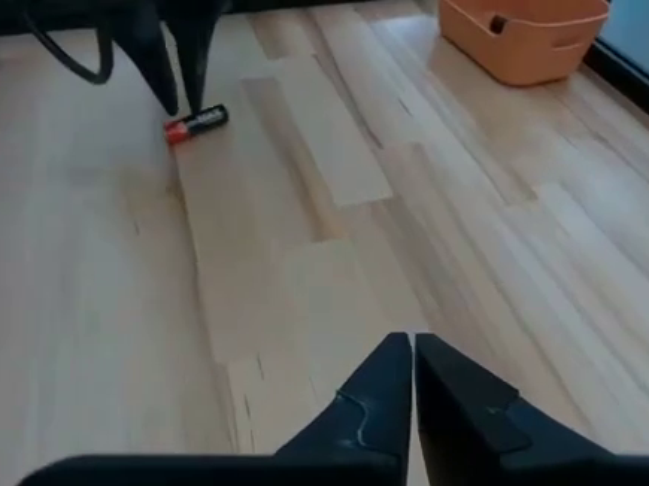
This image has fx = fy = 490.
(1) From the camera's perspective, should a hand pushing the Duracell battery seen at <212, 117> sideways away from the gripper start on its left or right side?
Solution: right
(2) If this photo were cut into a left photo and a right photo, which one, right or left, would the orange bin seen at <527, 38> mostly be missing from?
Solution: left
